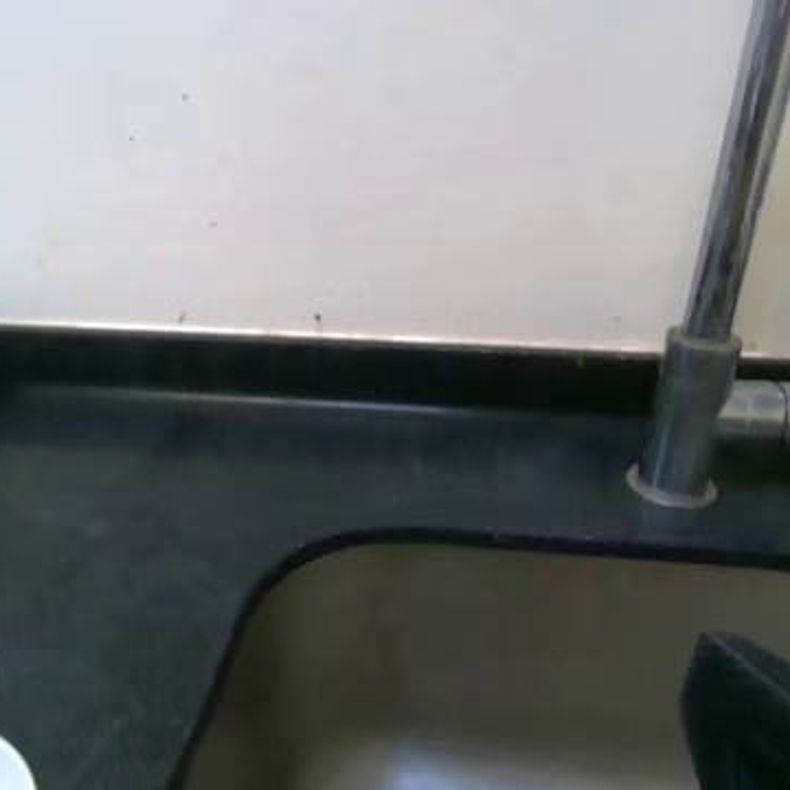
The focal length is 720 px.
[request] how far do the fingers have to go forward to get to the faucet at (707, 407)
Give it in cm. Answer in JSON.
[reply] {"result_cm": 26.0}
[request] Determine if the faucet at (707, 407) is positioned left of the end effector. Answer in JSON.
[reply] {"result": false}
